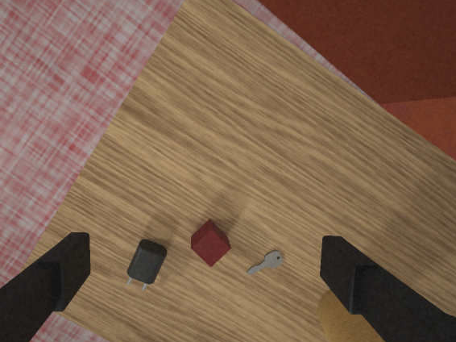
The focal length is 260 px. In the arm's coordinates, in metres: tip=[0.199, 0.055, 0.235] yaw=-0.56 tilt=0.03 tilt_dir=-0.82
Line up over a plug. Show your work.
Plug: pixel (147, 262)
Spot straight below the gripper: (195, 165)
Gap right in the image ≈ -0.053 m
Gap up in the image ≈ -0.106 m
Image right, in the arm's axes = (cos(yaw), sin(yaw)) = (cos(-0.56), sin(-0.56)) = (0.847, -0.531)
Image up, in the arm's axes = (-sin(yaw), cos(yaw)) = (0.531, 0.847)
Move = gap right × image right + gap up × image up = -0.053 × (0.847, -0.531) + (-0.106) × (0.531, 0.847) = (-0.101, -0.062) m
New position = tip + move = (0.199, 0.055) + (-0.101, -0.062) = (0.098, -0.007) m
Distance to move = √((-0.101)² + (-0.062)²) = 0.119 m
Lined up to begin with (within 0.02 m)? 0.119 ≥ 0.02, so no
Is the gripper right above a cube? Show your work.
Cube: pixel (210, 243)
Spot straight below the gripper: (195, 165)
Gap right in the image ≈ 0.018 m
Gap up in the image ≈ -0.080 m
Image right, in the arm's axes = (cos(yaw), sin(yaw)) = (cos(-0.56), sin(-0.56)) = (0.847, -0.531)
Image up, in the arm's axes = (-sin(yaw), cos(yaw)) = (0.531, 0.847)
Move = gap right × image right + gap up × image up = 0.018 × (0.847, -0.531) + (-0.080) × (0.531, 0.847) = (-0.027, -0.077) m
New position = tip + move = (0.199, 0.055) + (-0.027, -0.077) = (0.172, -0.022) m
Distance to move = √((-0.027)² + (-0.077)²) = 0.082 m
Lined up (within 0.02 m)? 0.082 ≥ 0.02, so no
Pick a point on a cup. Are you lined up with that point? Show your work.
Cup: pixel (346, 325)
Spot straight below the gripper: (195, 165)
Gap right in the image ≈ 0.161 m
Gap up in the image ≈ -0.160 m
Image right, in the arm's axes = (cos(yaw), sin(yaw)) = (cos(-0.56), sin(-0.56)) = (0.847, -0.531)
Image up, in the arm's axes = (-sin(yaw), cos(yaw)) = (0.531, 0.847)
Move = gap right × image right + gap up × image up = 0.161 × (0.847, -0.531) + (-0.160) × (0.531, 0.847) = (0.051, -0.221) m
New position = tip + move = (0.199, 0.055) + (0.051, -0.221) = (0.250, -0.166) m
Distance to move = √(0.051² + (-0.221)²) = 0.227 m
Lined up (within 0.02 m)? 0.227 ≥ 0.02, so no
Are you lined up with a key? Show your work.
Key: pixel (267, 261)
Spot straight below the gripper: (195, 165)
Gap right in the image ≈ 0.091 m
Gap up in the image ≈ -0.117 m
Image right, in the arm's axes = (cos(yaw), sin(yaw)) = (cos(-0.56), sin(-0.56)) = (0.847, -0.531)
Image up, in the arm's axes = (-sin(yaw), cos(yaw)) = (0.531, 0.847)
Move = gap right × image right + gap up × image up = 0.091 × (0.847, -0.531) + (-0.117) × (0.531, 0.847) = (0.015, -0.147) m
New position = tip + move = (0.199, 0.055) + (0.015, -0.147) = (0.214, -0.092) m
Distance to move = √(0.015² + (-0.147)²) = 0.148 m
Lined up (within 0.02 m)? 0.148 ≥ 0.02, so no
